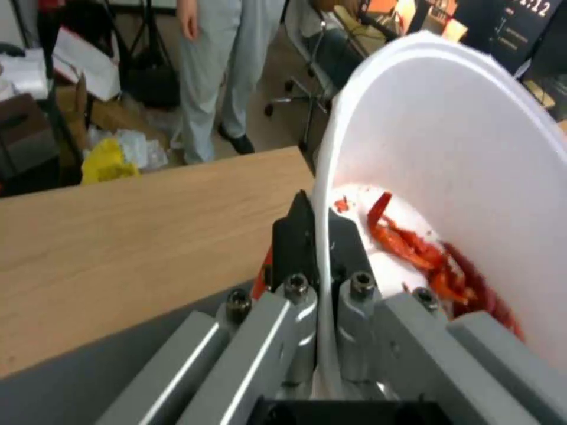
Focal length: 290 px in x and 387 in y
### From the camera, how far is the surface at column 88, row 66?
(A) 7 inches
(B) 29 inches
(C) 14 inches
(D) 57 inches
D

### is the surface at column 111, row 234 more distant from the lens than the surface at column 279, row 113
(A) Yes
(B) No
B

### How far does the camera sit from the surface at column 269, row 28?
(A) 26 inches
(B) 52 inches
B

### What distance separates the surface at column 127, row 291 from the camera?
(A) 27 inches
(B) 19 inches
B

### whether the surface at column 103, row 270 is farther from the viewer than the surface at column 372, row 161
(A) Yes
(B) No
A

